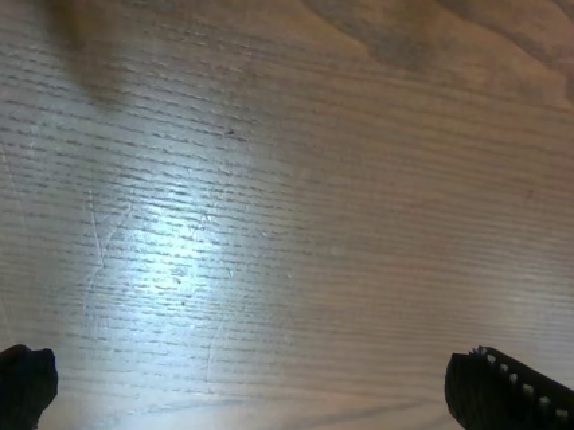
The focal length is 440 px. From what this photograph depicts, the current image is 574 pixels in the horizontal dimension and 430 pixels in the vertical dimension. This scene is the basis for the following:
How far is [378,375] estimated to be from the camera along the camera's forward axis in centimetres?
24.5

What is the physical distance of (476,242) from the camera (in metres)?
0.203

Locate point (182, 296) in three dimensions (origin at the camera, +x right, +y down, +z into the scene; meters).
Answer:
(-0.044, 0.034, 0.181)

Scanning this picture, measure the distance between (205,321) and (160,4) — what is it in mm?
129

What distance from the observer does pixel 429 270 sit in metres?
0.206

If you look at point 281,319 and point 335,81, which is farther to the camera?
point 281,319

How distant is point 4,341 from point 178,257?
3.30 inches

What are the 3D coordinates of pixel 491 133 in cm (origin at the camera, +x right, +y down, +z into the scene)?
(7.7, -3.1, 17.2)

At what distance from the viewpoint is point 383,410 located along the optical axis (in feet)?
0.872

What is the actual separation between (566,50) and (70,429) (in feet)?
0.894

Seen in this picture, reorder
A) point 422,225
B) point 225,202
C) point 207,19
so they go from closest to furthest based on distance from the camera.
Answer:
point 207,19, point 225,202, point 422,225

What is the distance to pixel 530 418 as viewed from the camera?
0.078m

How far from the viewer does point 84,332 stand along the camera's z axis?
0.180 m

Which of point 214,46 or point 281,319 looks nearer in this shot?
point 214,46

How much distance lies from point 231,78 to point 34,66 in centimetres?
5.8

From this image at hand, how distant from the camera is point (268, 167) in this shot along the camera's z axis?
0.157m

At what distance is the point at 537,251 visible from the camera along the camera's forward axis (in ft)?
0.708

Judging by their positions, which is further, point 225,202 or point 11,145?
point 225,202

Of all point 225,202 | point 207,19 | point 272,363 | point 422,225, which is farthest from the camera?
point 272,363

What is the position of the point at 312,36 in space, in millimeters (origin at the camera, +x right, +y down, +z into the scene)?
(8, -55, 136)

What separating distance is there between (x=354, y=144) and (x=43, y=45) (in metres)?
0.104

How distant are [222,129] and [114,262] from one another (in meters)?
0.068

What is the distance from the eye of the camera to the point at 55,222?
5.88 inches
